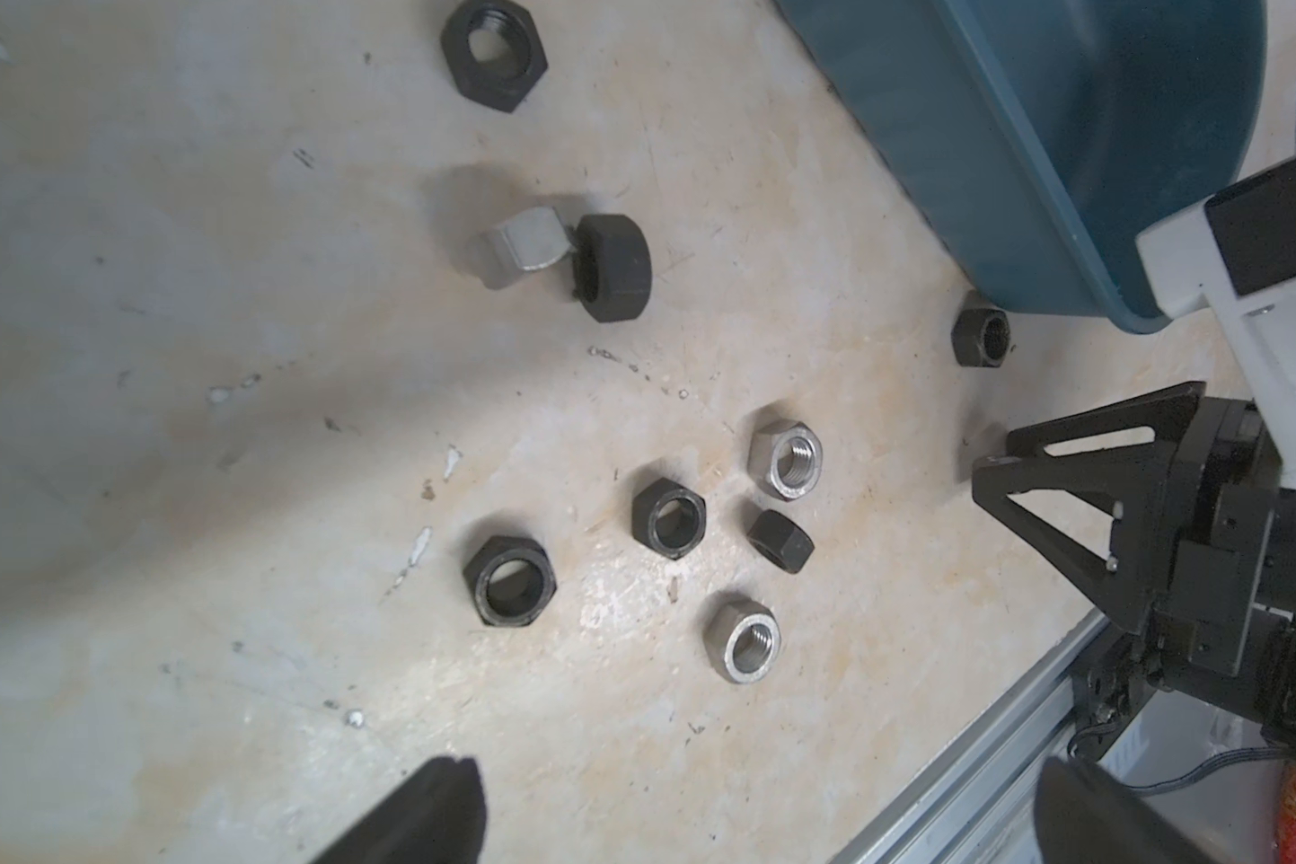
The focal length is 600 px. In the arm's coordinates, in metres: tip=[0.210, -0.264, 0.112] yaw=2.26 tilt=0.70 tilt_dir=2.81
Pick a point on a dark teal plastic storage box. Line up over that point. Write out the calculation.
Dark teal plastic storage box: pixel (1071, 48)
Spot straight below the gripper: (557, 595)
Error right in the picture: about 0.245 m
Error up in the picture: about 0.189 m
Picture right, in the arm's axes = (cos(yaw), sin(yaw)) = (cos(2.26), sin(2.26)) = (-0.636, 0.772)
Picture up, in the arm's axes = (-sin(yaw), cos(yaw)) = (-0.772, -0.636)
Move = error right * picture right + error up * picture up = 0.245 * (-0.636, 0.772) + 0.189 * (-0.772, -0.636) = (-0.302, 0.069) m
Target = tip + move = (0.210, -0.264) + (-0.302, 0.069) = (-0.092, -0.195) m
Distance to move = sqrt((-0.302)^2 + 0.069^2) = 0.310 m
Lined up to begin with (within 0.02 m)? 0.310 >= 0.02, so no
